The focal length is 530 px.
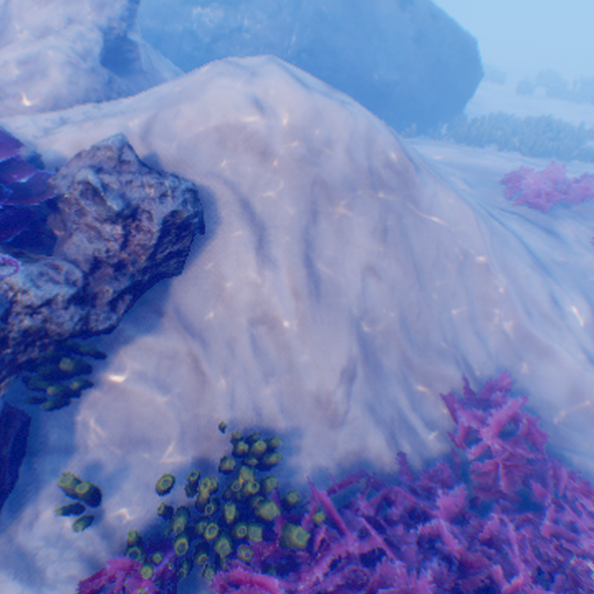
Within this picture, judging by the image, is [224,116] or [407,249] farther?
[407,249]

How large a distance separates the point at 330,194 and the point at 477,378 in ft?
10.6

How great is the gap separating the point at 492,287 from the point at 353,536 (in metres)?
4.22

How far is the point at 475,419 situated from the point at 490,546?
1.55 metres

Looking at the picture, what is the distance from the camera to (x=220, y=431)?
6.23 meters

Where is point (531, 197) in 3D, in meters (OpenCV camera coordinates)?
(4.82, -2.18, 12.03)

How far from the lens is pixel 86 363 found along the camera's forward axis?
19.4ft

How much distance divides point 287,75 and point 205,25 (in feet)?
32.2

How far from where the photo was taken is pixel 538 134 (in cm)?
1929

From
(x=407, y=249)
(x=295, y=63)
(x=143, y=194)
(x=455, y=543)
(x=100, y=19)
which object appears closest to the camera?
(x=143, y=194)

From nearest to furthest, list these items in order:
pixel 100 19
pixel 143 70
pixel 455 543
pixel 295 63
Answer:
pixel 455 543, pixel 100 19, pixel 143 70, pixel 295 63

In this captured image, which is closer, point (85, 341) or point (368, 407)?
point (85, 341)

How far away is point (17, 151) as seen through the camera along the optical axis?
546cm

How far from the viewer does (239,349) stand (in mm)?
6341

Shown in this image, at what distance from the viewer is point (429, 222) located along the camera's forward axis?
25.1 feet

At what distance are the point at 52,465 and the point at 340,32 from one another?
46.9 ft

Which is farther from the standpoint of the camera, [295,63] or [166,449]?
[295,63]

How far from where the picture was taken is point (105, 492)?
18.9ft

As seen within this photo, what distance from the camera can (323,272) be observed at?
263 inches

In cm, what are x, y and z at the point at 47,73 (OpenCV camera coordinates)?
(-446, -399, 848)

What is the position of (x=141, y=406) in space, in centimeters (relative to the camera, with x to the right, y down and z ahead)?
(-184, 125, 612)

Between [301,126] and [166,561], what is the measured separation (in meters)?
5.16

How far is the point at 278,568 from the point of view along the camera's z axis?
18.4 feet
